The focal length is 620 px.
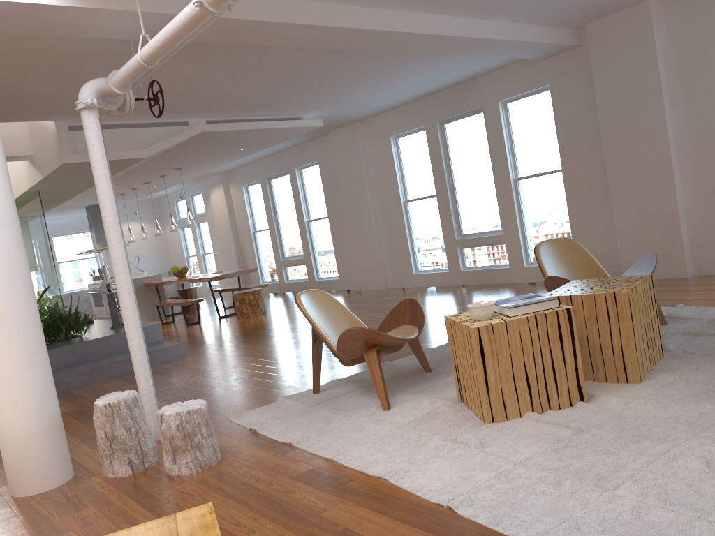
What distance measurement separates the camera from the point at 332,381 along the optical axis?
181 inches

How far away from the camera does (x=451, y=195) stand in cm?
875

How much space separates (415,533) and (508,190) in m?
6.27

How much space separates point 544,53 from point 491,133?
132 cm

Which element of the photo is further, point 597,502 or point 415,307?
point 415,307

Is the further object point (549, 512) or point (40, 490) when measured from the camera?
point (40, 490)

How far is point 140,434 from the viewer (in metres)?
3.44

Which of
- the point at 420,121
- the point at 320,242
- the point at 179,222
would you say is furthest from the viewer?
the point at 179,222

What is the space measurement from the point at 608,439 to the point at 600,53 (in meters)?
5.12

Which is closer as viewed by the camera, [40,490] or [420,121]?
[40,490]

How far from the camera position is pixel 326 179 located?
10.8 m

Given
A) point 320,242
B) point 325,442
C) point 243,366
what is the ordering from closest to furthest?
point 325,442 < point 243,366 < point 320,242

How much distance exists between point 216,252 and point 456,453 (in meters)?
12.4

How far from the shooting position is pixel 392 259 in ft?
32.4

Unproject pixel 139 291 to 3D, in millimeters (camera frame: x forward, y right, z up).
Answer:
(11845, -4161, -447)

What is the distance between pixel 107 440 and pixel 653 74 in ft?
19.4

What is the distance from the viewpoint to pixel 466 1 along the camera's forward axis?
204 inches

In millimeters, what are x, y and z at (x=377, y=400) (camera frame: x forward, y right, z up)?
(3928, 126, -844)

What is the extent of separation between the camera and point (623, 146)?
6.56m

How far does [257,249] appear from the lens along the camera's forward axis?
43.4ft

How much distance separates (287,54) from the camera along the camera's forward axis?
5.46m

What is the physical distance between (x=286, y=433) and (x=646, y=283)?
2.28 meters

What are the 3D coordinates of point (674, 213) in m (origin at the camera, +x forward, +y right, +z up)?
(6.29, 3.21, 0.56)
